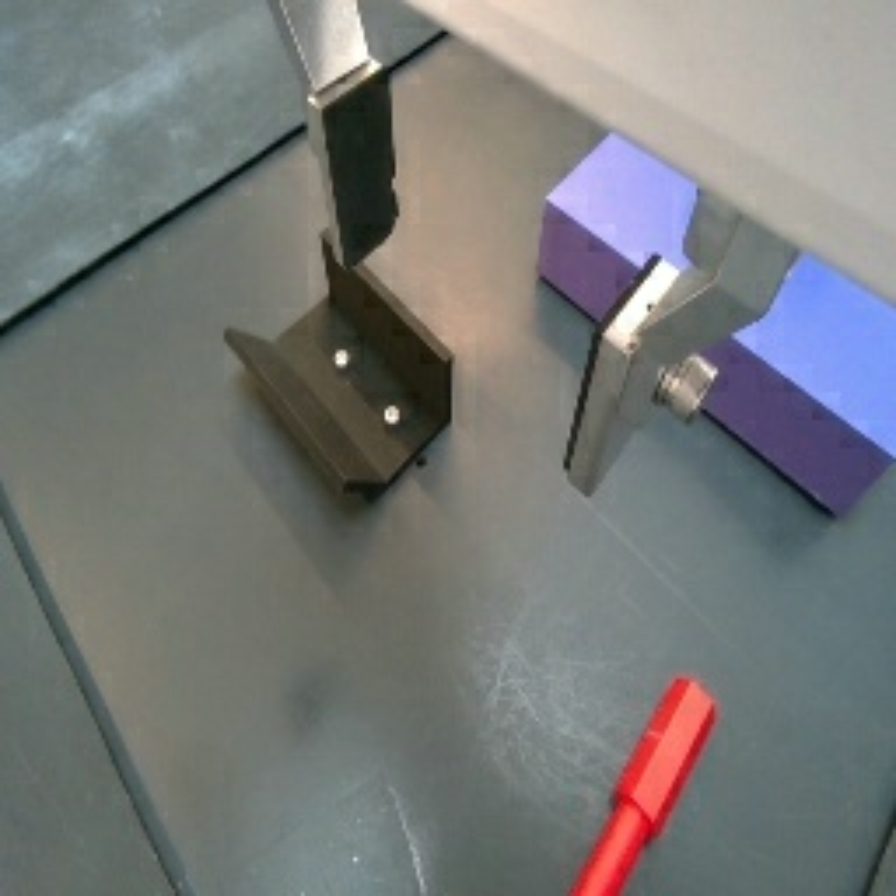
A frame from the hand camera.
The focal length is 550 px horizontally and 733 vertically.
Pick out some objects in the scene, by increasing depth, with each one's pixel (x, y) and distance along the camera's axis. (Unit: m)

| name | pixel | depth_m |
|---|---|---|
| red screwdriver | [656, 775] | 0.249 |
| purple rectangular block | [810, 386] | 0.300 |
| black metal bracket | [358, 383] | 0.363 |

